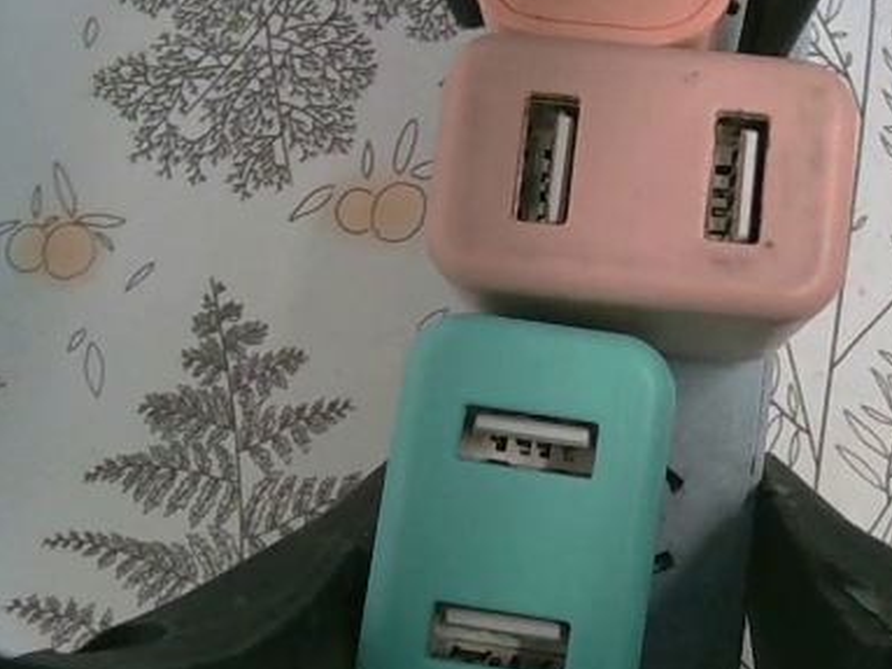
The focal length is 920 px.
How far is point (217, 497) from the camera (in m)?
0.16
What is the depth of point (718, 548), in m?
0.12
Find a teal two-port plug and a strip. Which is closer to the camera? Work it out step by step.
Teal two-port plug: at (525, 537), depth ≈ 8.2 cm
Strip: at (713, 467), depth ≈ 12.1 cm
Comparison: 8.2 < 12.1
Closer to the camera: teal two-port plug
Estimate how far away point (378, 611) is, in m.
0.08
